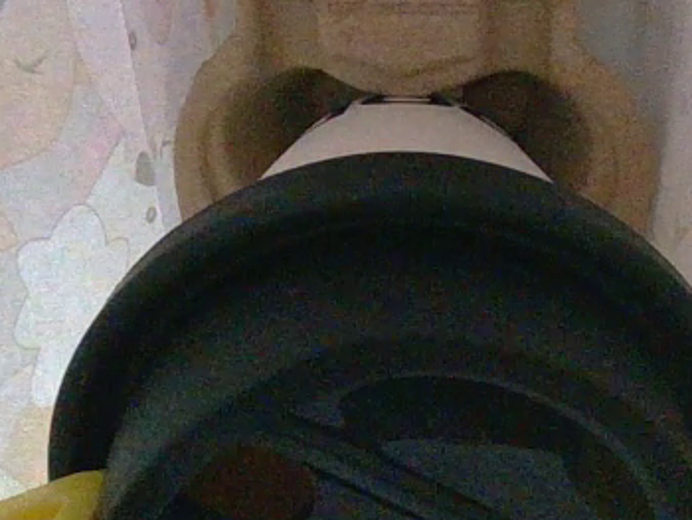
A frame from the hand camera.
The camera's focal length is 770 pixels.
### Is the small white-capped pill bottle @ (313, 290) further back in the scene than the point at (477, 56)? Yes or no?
I don't see any small white-capped pill bottle in this image.

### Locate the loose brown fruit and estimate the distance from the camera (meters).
I don't see any loose brown fruit in this image.

